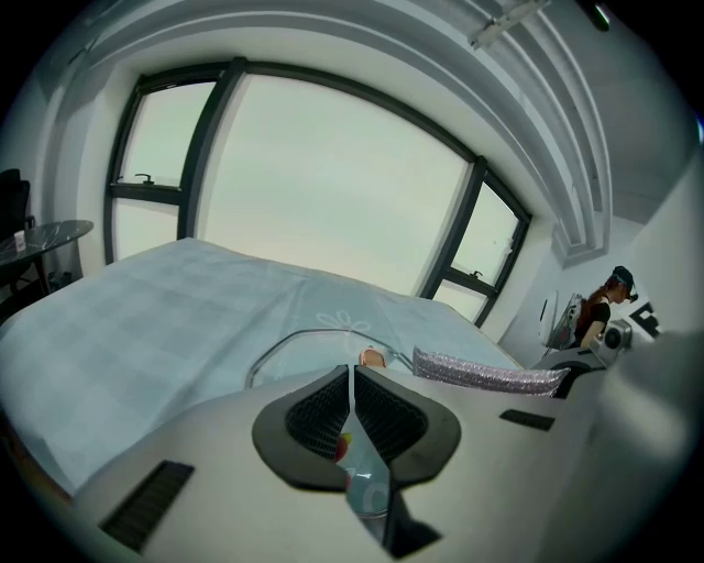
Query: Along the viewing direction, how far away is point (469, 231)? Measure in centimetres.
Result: ~109.7 centimetres.
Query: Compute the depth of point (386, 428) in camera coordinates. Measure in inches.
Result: ~2.8 inches.
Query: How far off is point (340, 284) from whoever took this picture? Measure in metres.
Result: ~0.645 metres.
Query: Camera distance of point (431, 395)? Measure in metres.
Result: ~0.064 metres.
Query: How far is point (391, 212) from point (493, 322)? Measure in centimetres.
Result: ~152.9 centimetres.
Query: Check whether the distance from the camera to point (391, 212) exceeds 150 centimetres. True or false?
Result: False.
